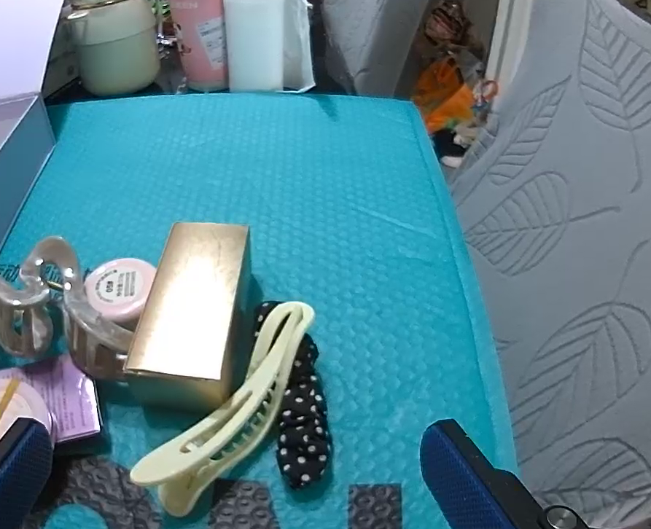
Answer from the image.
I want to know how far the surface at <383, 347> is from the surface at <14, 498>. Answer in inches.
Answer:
7.7 inches
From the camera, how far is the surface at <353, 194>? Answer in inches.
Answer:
12.9 inches
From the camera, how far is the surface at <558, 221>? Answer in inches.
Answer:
12.7 inches
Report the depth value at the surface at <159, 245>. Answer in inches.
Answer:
11.0 inches
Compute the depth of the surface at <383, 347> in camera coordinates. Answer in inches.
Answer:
9.4 inches
